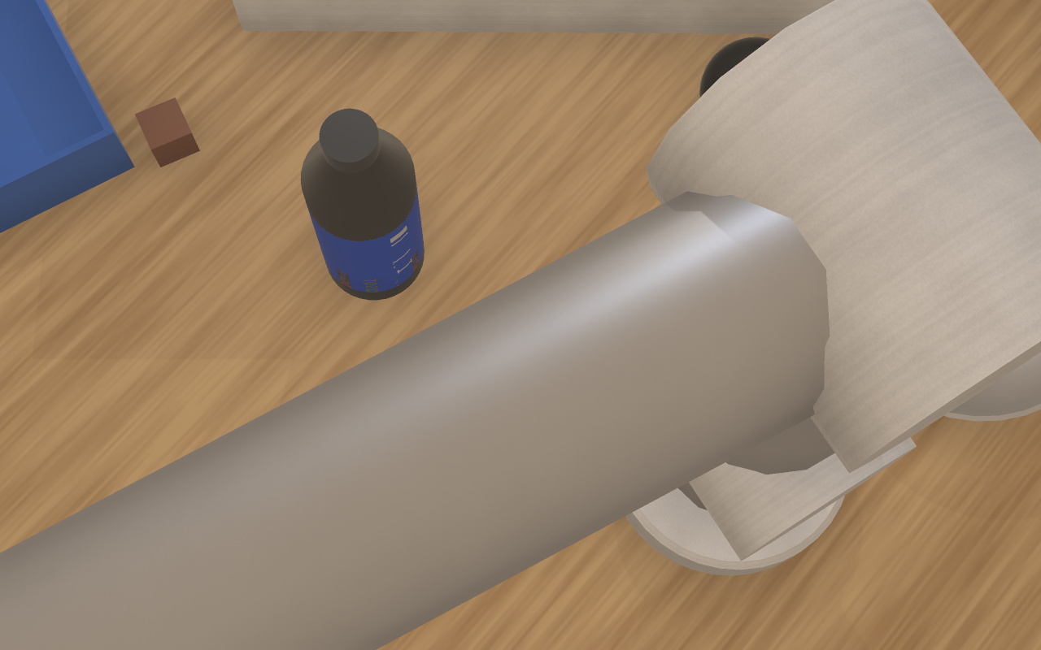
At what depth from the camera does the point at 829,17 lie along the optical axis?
406 millimetres

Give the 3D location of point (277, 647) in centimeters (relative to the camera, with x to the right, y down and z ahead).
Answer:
(-7.0, 9.3, 40.0)

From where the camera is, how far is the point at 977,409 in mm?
816

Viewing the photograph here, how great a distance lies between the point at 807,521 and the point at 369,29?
42.1 centimetres

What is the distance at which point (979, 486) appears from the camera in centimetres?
83.3

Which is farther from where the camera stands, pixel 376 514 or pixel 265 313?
pixel 265 313

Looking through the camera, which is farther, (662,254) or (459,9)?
(459,9)

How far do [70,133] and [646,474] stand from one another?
0.597m

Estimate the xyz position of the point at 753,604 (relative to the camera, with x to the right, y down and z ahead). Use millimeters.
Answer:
(136, 163, 809)

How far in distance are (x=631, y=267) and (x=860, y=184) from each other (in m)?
0.070

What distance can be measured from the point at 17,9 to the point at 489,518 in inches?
25.85

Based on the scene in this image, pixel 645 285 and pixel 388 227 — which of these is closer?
pixel 645 285

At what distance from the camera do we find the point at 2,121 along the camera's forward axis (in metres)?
0.885

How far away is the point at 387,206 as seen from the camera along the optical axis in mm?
740

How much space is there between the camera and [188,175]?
880 millimetres

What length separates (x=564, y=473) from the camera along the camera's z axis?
40.0 cm

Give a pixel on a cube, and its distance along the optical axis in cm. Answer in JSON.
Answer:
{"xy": [167, 132], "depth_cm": 85.9}

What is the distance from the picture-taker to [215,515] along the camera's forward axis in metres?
0.398
